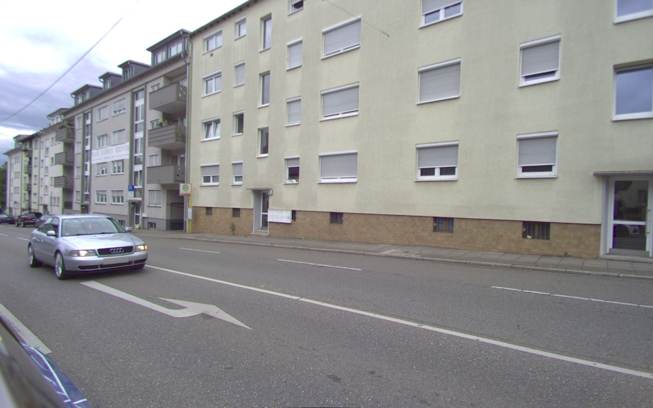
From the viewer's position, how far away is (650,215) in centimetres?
917

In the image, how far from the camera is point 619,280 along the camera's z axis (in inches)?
280

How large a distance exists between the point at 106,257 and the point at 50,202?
49809 mm

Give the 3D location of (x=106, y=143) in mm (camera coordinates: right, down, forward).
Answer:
(-21075, -5696, 33362)

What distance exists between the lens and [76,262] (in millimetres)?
7524

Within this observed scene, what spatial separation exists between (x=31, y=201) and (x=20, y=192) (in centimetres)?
553

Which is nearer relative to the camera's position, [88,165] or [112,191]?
[112,191]

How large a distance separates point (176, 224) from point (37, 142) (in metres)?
40.6

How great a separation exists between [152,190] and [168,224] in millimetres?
3419

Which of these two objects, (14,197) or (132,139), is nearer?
(132,139)

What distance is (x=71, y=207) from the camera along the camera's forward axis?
4035cm

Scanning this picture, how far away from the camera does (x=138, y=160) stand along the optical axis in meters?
30.0

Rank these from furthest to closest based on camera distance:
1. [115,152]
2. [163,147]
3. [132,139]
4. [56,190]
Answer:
1. [56,190]
2. [115,152]
3. [132,139]
4. [163,147]

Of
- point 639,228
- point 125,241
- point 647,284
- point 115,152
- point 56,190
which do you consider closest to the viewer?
point 647,284

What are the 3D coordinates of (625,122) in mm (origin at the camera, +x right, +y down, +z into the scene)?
(8363, -2161, 9337)

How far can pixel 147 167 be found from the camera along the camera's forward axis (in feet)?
91.1

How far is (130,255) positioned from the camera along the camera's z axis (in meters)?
8.30

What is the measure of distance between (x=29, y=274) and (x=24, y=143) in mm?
65582

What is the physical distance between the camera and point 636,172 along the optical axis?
9.06 m

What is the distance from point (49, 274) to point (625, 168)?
48.5 feet

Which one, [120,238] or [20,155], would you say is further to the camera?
[20,155]

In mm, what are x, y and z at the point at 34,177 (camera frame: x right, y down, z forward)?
(-44170, -3758, 52194)

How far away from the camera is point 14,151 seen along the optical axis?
59.3 m
